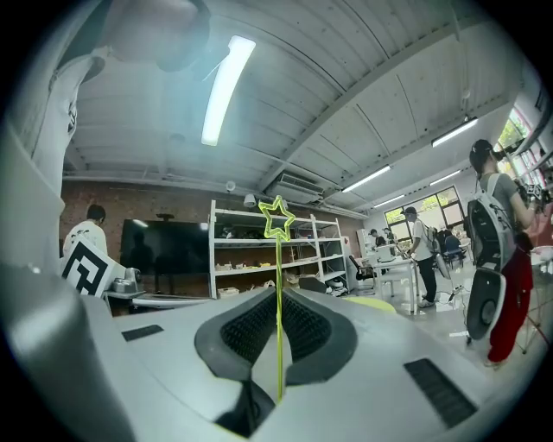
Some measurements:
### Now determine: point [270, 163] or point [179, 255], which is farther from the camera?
point [270, 163]

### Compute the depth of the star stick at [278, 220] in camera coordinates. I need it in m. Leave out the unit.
2.58

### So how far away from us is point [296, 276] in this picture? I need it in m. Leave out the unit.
2.72

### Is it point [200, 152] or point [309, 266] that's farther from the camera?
point [309, 266]

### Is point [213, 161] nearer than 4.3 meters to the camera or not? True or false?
True.

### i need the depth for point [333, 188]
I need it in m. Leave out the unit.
3.73

